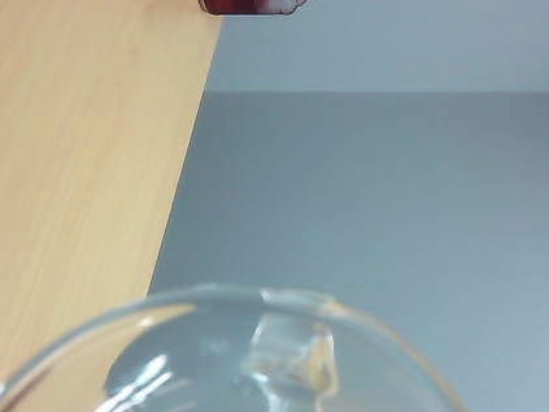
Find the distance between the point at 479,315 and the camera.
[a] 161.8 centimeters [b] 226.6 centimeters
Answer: a
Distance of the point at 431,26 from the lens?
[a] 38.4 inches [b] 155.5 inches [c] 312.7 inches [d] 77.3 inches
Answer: d
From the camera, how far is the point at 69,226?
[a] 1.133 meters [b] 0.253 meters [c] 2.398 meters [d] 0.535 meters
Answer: d
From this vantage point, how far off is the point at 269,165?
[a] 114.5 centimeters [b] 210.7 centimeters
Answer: b
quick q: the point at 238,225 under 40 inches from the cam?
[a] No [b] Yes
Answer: a
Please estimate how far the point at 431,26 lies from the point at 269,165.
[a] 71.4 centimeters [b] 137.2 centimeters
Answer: a
